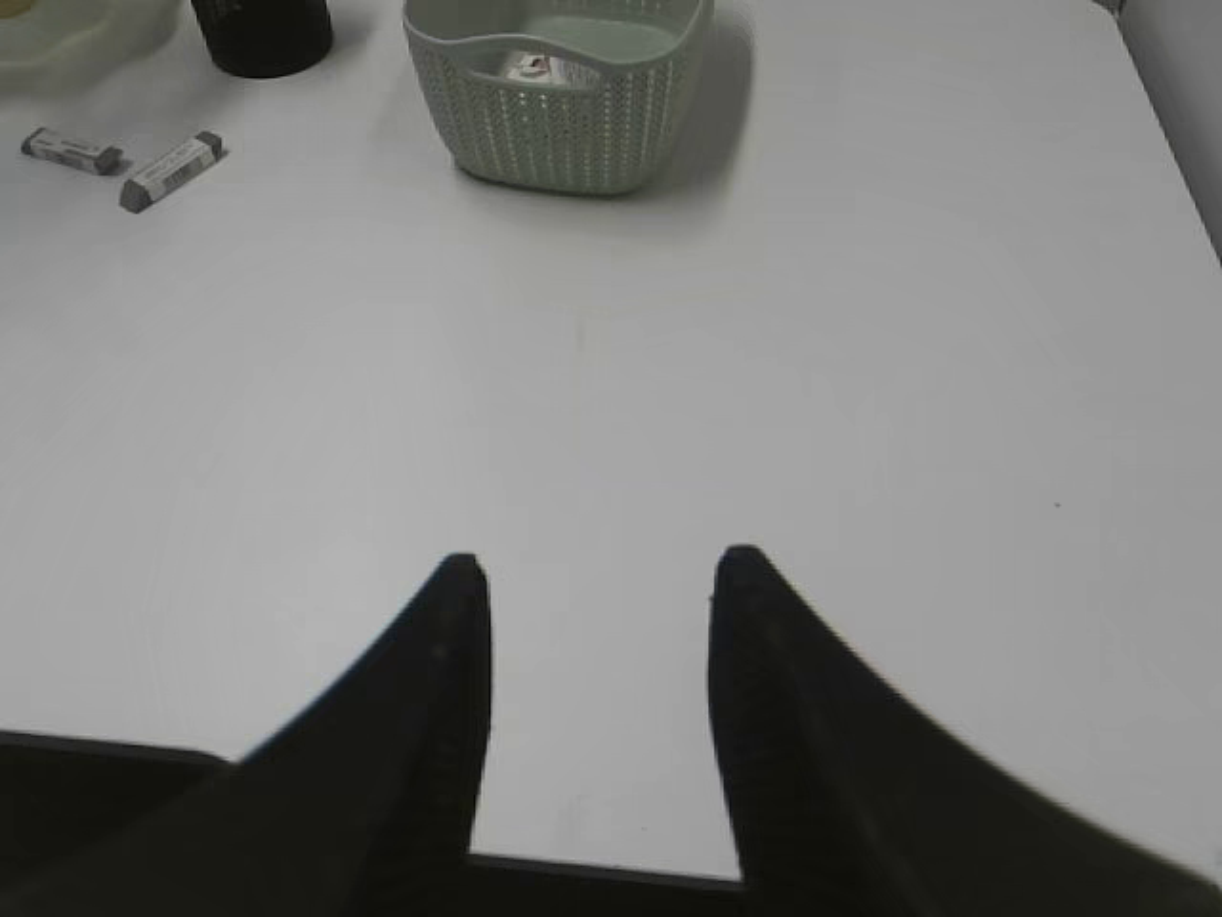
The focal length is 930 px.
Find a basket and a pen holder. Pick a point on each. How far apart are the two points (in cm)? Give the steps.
Basket: pixel (556, 115), depth ≈ 46.2 cm
Pen holder: pixel (260, 29), depth ≈ 56.0 cm
Offset across the image ≈ 19.9 cm
Depth offset = 56.0 − 46.2 = 9.8 cm
Straight-line distance = √(offset across the image² + depth offset²) = √(19.9² + 9.8²) = 22.2 cm
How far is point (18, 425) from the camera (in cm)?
41.9
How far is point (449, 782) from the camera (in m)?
0.093
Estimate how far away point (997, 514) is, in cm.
39.0
